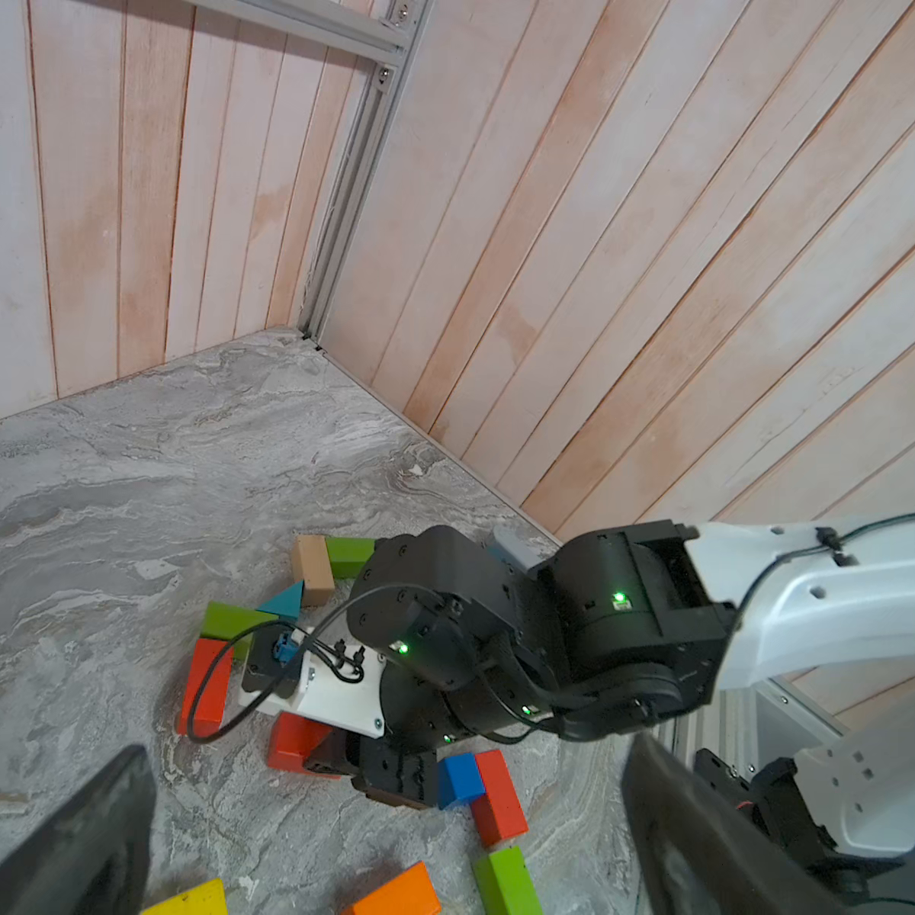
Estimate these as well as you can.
Before grasping the green block located at (501,871), should you move the gripper right? Return a boolean.
=> true
Is the red block located at (501,821) further left than the gripper is? Return a boolean.
=> false
What is the remaining forward travel for the fingers to reach the green block located at (501,871)? In mm, please.
=> 153 mm
In the end effector frame, what up/down move lines me up with the green block located at (501,871)? In mm, please.
=> 340 mm down
